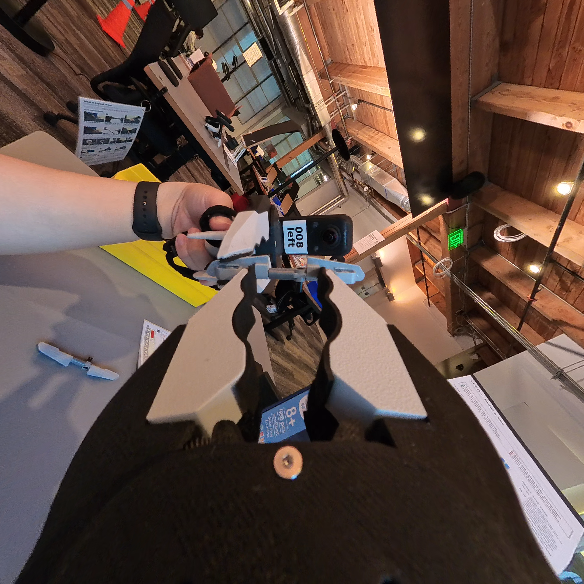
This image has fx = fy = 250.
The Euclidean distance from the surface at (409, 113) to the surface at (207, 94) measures 2.03 m.
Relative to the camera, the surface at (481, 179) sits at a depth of 3.01 m.
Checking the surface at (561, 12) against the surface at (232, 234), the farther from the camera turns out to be the surface at (561, 12).
